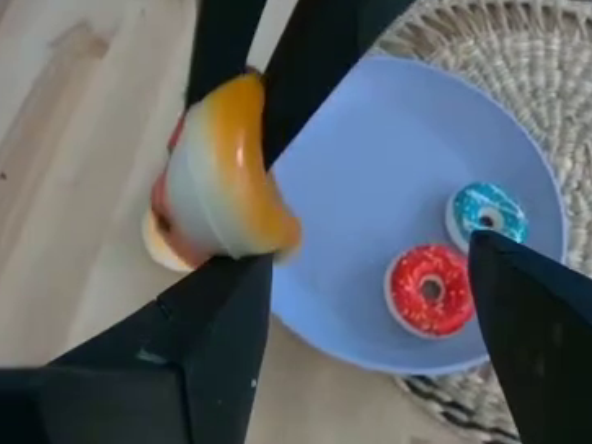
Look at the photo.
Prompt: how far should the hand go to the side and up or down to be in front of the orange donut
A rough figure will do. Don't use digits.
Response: Three centimetres left, then two centimetres up.

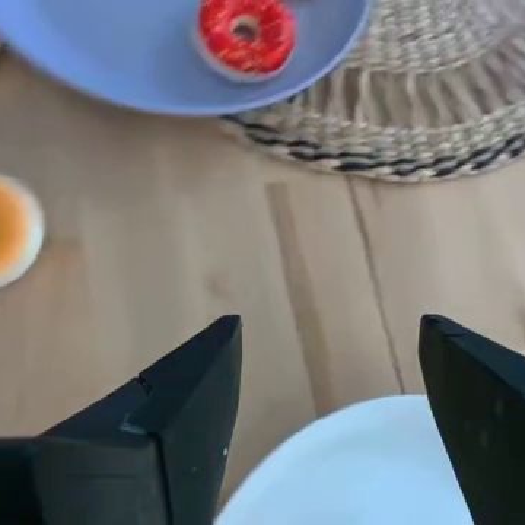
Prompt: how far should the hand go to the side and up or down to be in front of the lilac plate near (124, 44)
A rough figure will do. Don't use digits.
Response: Nine centimetres left, then seven centimetres up.

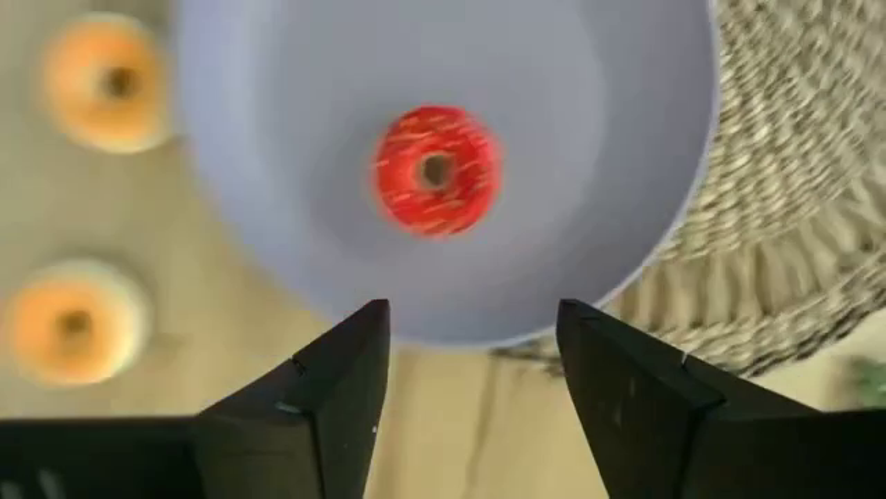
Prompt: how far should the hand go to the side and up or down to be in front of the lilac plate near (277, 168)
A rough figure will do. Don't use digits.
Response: Seven centimetres left, then two centimetres up.

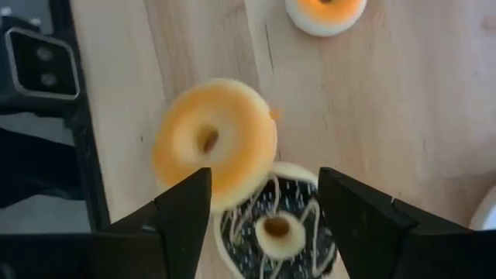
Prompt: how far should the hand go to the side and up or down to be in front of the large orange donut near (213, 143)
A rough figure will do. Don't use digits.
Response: Three centimetres left, then zero centimetres up.

